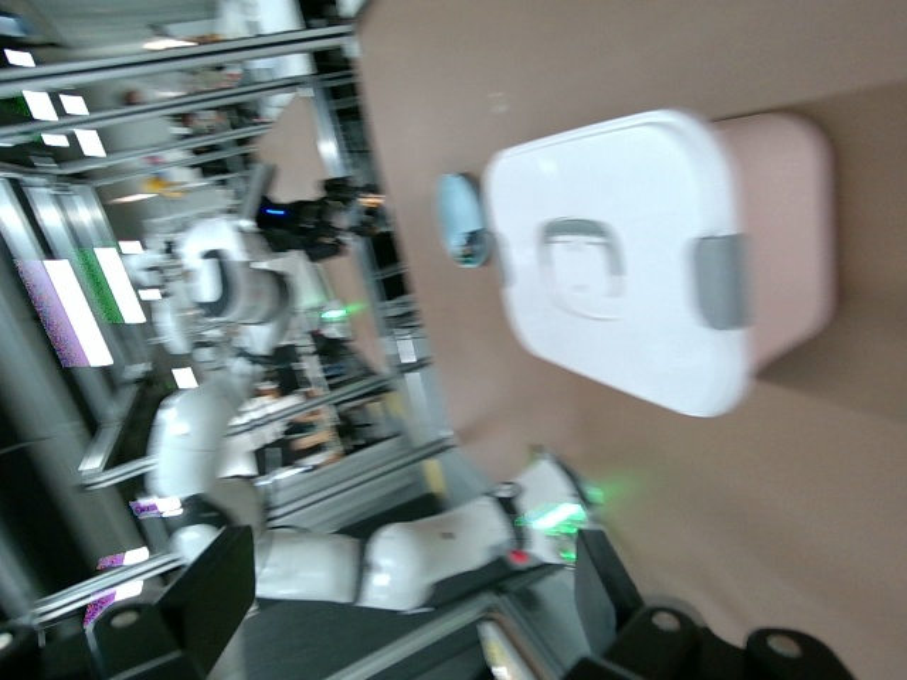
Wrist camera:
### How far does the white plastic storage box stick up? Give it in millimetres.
166mm.

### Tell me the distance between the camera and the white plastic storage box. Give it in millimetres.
396mm.

